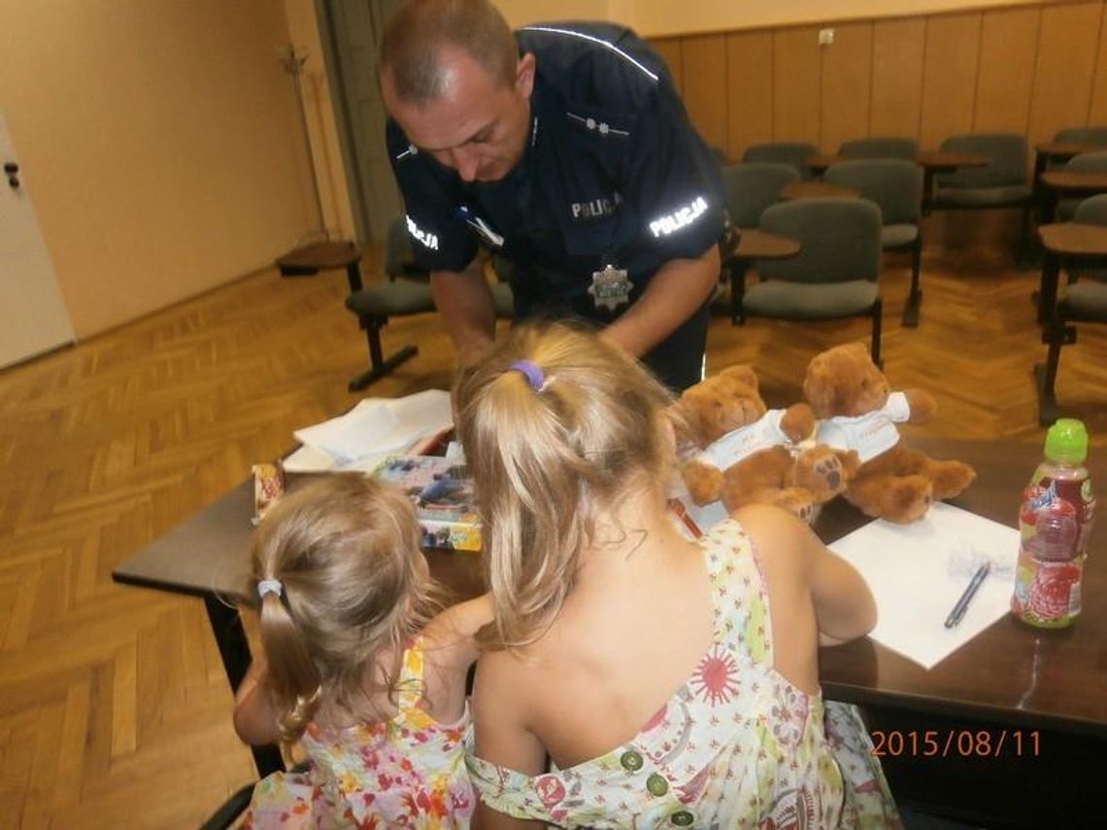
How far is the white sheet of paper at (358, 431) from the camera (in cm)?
172.3
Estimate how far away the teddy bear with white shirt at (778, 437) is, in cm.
132.5
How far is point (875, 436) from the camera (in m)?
1.309
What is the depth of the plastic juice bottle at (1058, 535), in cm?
102.4
